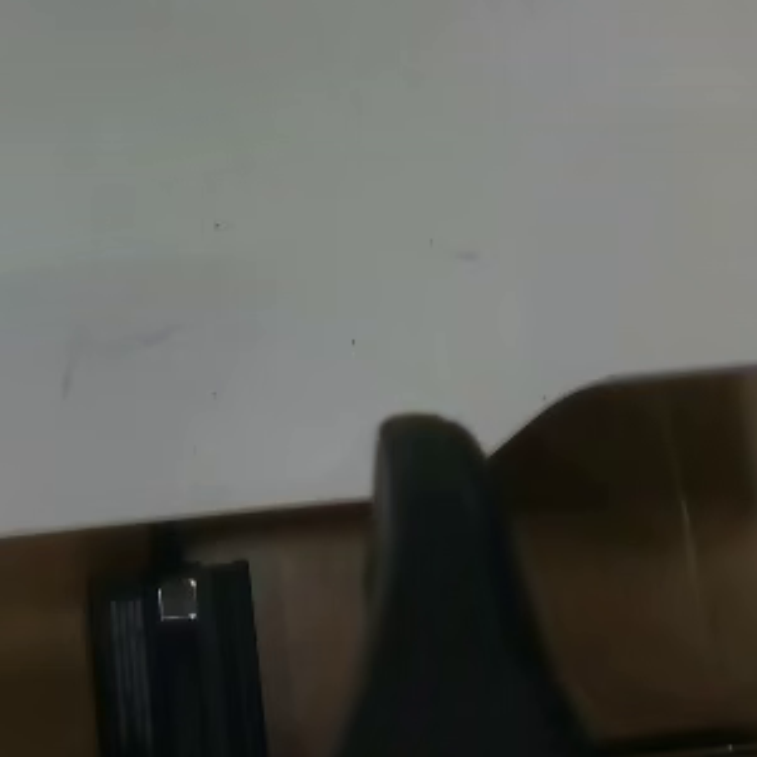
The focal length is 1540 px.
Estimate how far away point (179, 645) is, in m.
1.206
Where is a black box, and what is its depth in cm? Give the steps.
Pixel: (172, 660)
Edge pixels: (95, 671), (258, 660)
Apparent size = sqrt((258 - 95)**2 + (671 - 660)**2) = 163 px
Real size ~ 12.8 cm
Depth = focal length * real size / apparent size = 1540 * 12.8 / 163 = 120.9 cm
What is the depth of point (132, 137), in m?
0.421
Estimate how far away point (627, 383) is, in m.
0.416
